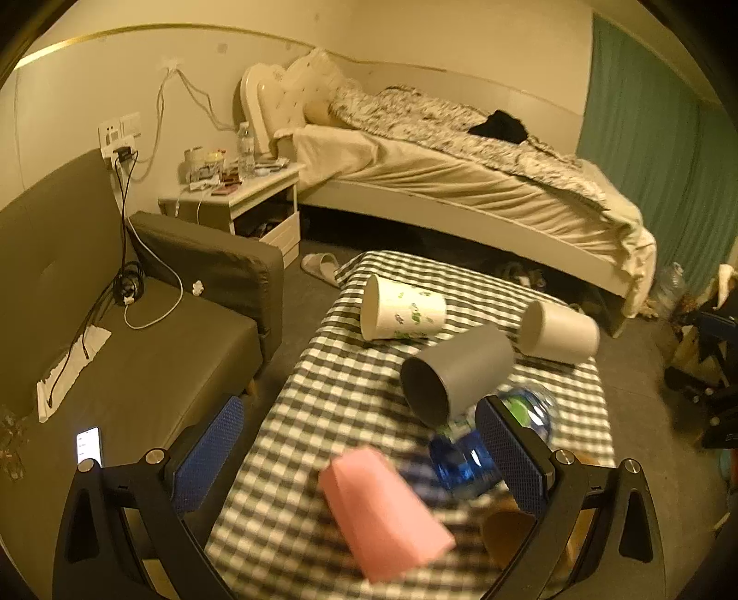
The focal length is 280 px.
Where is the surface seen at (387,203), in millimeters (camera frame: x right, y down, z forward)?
(125, -477, 1139)

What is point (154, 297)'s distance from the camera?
0.636 m

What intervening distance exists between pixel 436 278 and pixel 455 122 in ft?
4.746

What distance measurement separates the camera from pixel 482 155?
963 millimetres

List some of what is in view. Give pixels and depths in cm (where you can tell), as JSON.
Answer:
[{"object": "blue water bottle", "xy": [466, 457]}, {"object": "pink cup", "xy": [383, 513], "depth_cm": 14.4}, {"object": "grey cup", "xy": [457, 374], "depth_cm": 21.7}, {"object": "brown paper cup", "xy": [508, 531]}, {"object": "phone", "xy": [89, 446]}, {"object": "plain white cup", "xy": [561, 333], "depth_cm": 27.7}]

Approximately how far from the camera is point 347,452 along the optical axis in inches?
8.98

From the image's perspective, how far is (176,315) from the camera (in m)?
0.599

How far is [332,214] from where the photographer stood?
1.580 metres

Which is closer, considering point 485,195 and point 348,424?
point 348,424

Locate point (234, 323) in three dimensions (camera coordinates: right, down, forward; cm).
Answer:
(-28.4, 1.7, 60.7)

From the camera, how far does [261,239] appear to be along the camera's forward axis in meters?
1.024

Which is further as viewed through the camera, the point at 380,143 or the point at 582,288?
the point at 582,288

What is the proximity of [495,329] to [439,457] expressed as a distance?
0.442 ft

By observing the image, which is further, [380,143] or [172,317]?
[380,143]

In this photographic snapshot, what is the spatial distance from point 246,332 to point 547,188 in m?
1.193

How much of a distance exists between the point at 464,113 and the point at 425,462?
1815mm

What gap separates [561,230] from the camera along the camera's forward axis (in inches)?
37.33

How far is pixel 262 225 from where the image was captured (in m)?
1.134
